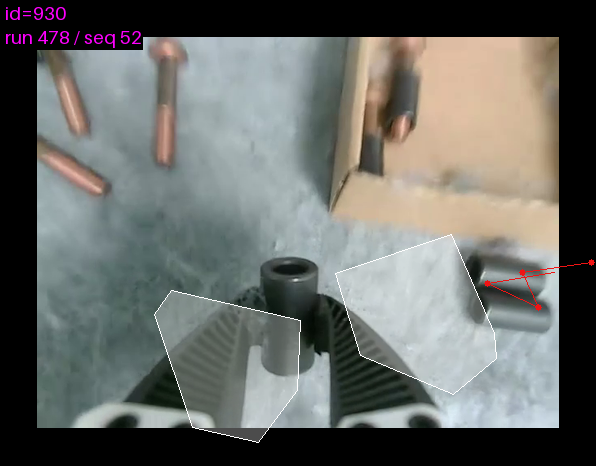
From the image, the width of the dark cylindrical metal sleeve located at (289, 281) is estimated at 1.5 centimetres.
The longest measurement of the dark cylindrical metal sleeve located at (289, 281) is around 3.8 centimetres.
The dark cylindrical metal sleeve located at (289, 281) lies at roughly 10.9 centimetres from the camera.
